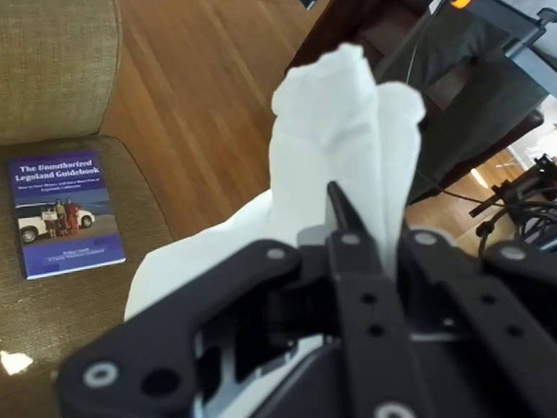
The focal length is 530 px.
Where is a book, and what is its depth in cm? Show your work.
Position in the image: (63, 210)
Edge pixels: (17, 219), (110, 202)
Apparent size = √((110 − 17)² + (219 − 202)²) = 95 px
True size ≈ 15.2 cm
Depth = focal length × true size / apparent size = 530 × 15.2 / 95 = 84.8 cm
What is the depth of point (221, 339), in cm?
10.0
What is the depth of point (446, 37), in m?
1.23
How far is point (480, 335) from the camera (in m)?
0.09
